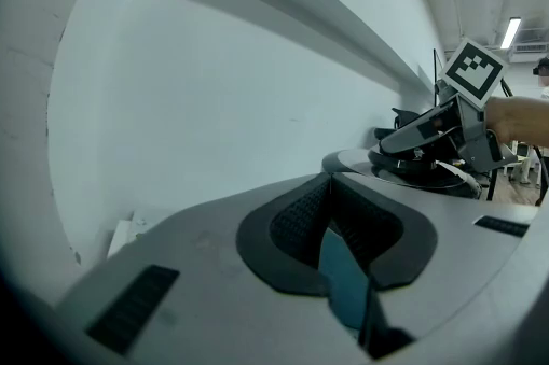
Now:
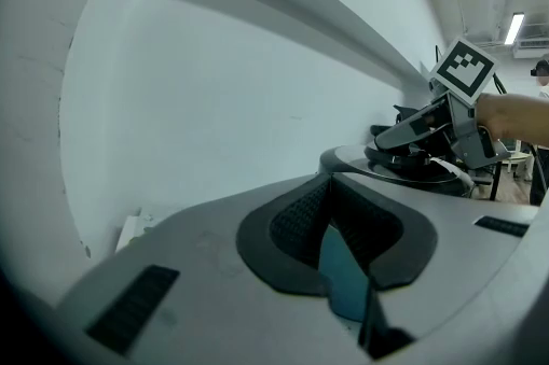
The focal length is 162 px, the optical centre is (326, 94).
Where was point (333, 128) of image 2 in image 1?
[332, 131]
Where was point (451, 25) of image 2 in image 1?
[448, 29]
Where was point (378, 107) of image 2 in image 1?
[376, 109]
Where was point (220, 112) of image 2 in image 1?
[217, 113]
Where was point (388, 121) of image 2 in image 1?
[388, 123]
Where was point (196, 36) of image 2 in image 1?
[194, 33]
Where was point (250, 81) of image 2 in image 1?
[249, 81]
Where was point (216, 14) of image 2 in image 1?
[215, 12]
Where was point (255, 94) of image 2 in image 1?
[253, 95]
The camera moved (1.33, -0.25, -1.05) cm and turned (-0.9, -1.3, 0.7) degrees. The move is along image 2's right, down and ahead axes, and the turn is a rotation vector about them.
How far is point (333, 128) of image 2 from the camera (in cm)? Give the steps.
Match in image 1: (332, 131)
Lens distortion: small
Corrected for the turn = (332, 131) rotated by (0.9, 1.3, -0.7) degrees = (336, 128)
Shift in x = 336 - 333 = 3 px, too small to triangulate
Depth ~ 73.2 cm
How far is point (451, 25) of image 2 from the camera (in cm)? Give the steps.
Match in image 1: (448, 29)
Lens distortion: too large to triangulate
Depth ~ 265.7 cm
